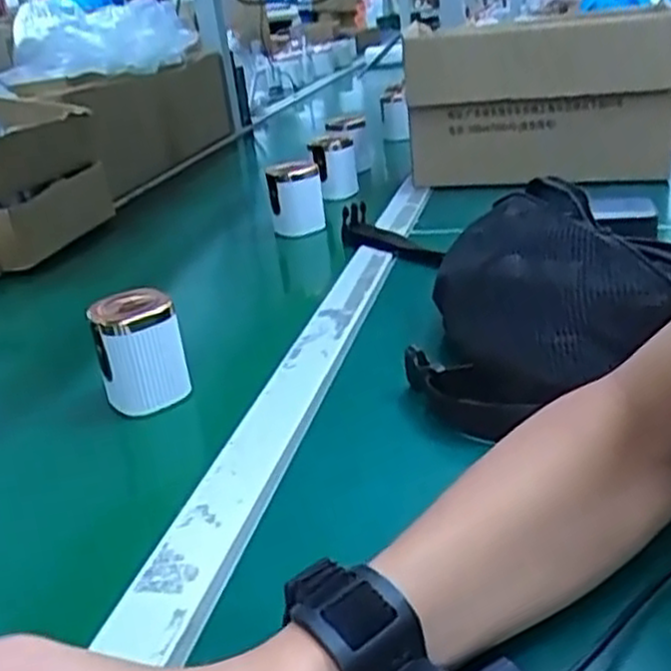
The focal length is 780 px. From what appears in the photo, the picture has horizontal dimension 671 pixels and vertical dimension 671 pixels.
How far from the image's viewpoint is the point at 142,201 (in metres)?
1.15

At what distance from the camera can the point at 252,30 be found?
244.0cm

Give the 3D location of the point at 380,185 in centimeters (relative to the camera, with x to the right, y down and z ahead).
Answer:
(7.0, -23.3, 122.1)

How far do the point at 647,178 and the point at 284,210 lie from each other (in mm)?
428

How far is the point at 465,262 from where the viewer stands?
1.884 feet

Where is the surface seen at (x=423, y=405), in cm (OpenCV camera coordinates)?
(5.7, 4.6, 51.0)

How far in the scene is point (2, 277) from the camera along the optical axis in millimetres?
861

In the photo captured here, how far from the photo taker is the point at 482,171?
3.145 feet

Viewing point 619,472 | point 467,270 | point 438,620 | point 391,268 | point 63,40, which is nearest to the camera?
point 438,620

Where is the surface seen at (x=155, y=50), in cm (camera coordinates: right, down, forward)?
(-29.9, -47.3, 129.8)

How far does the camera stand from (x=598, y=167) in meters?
0.93

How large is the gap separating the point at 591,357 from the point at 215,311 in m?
0.82

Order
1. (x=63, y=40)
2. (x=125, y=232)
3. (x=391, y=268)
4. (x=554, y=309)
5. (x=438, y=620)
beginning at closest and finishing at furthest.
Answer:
1. (x=438, y=620)
2. (x=554, y=309)
3. (x=391, y=268)
4. (x=125, y=232)
5. (x=63, y=40)

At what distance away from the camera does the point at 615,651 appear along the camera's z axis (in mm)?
319

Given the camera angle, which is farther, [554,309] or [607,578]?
[554,309]

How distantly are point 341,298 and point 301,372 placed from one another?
4.99 inches

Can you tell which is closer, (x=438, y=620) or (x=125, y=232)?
(x=438, y=620)

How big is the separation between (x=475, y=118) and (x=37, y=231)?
536 mm

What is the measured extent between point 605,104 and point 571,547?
28.11 inches

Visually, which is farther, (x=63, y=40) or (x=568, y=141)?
(x=63, y=40)

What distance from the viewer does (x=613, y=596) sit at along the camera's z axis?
0.33 metres

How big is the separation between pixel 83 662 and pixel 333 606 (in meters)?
0.08

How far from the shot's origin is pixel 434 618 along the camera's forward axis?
291 millimetres
